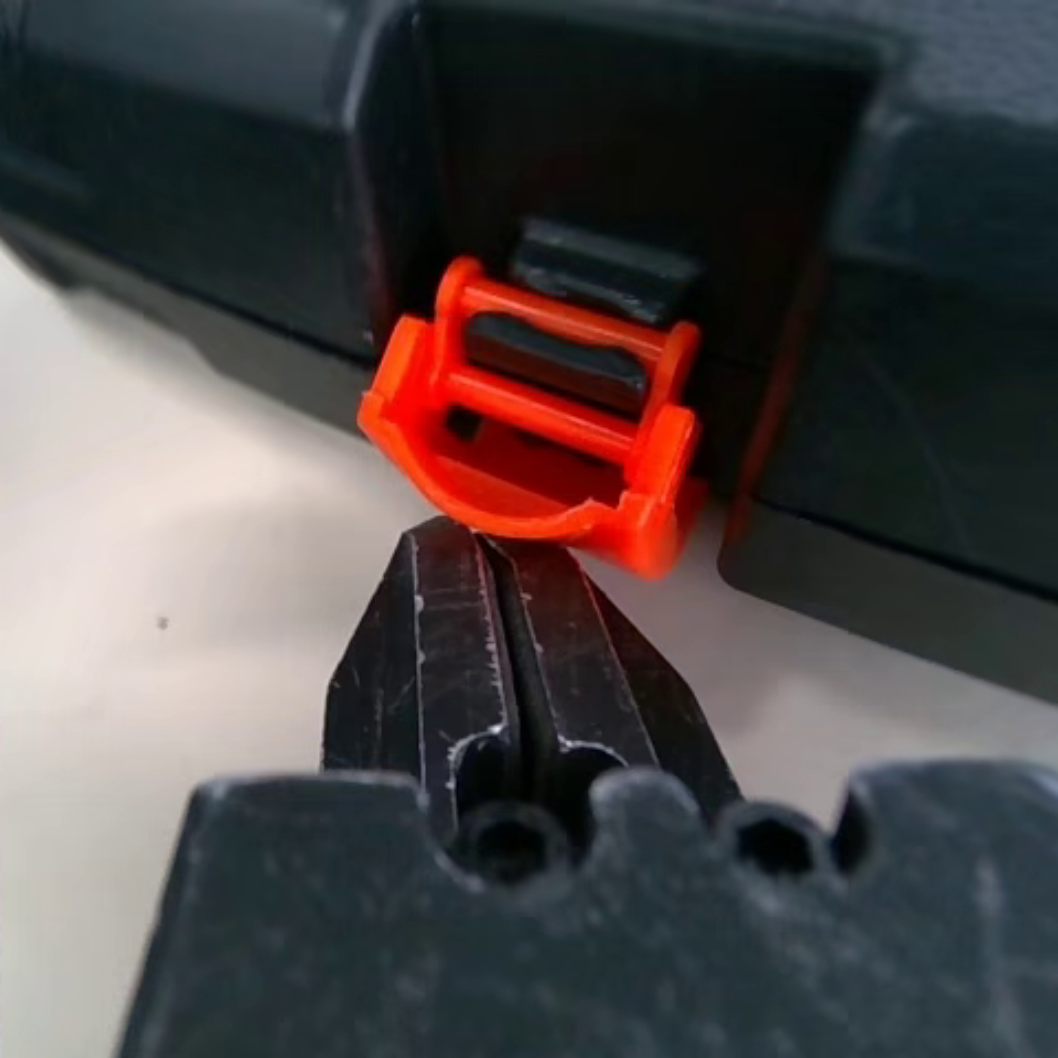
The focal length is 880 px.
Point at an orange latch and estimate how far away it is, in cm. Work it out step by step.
Location: (541, 422)
Edges: (380, 367), (691, 459)
Apparent span = √((691 - 380)² + (459 - 367)²) = 324 px
Real span ≈ 2.8 cm
Distance from the camera = focal length × real span / apparent span = 880 × 2.8 / 324 = 7.6 cm
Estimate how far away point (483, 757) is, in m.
0.061
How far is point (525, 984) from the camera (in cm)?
4.0
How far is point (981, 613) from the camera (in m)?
0.077
